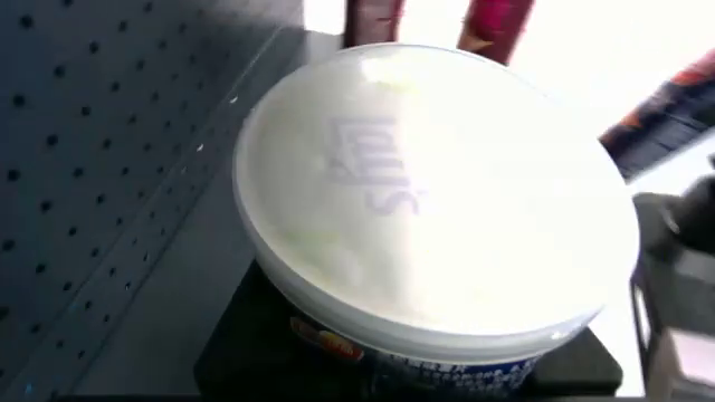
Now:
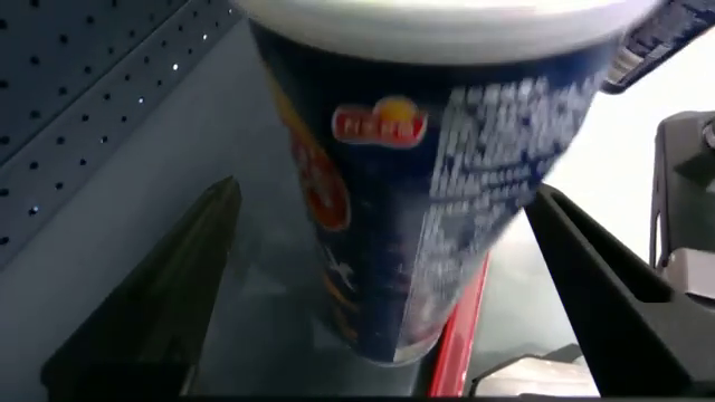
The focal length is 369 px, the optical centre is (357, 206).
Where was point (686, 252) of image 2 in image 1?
[673, 338]
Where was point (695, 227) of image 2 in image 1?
[677, 307]
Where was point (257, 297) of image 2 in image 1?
out of view
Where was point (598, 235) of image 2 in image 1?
on the gripper
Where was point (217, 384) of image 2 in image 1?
out of view
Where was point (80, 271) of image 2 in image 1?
out of view
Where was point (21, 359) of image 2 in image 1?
out of view
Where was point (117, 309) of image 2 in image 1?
on the gripper
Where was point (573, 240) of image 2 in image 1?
on the gripper
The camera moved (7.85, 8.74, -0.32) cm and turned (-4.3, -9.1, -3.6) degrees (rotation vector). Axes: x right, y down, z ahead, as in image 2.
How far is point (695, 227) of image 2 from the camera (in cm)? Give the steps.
Match in image 1: (677, 307)
Lens distortion: small
Corrected for the turn = (677, 307) rotated by (4.3, 9.1, 3.6) degrees = (780, 317)
Disparity in y = 317 - 227 = 90 px
Pixels from centre = 317 - 206 = 111 px
Depth = (focal length * move down - pixels from centre * move ahead) / disparity = (369 * 8.74 - 111 * (-0.32)) / 90 = (3225.06 - (-35.52)) / 90 = 3260.58 / 90 = 36.2 cm
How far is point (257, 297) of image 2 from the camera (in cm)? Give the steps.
Match in image 1: out of view, so can't triangulate
Estimated depth: about 23.2 cm
